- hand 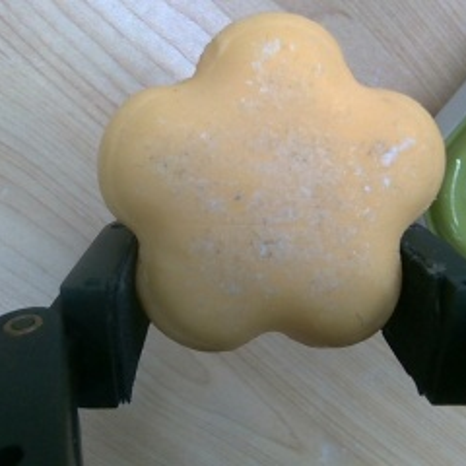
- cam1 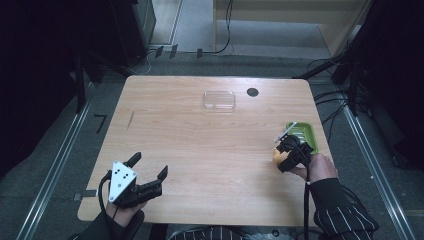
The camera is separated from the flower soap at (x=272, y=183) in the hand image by 7 cm.
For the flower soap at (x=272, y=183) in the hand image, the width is 6 cm.
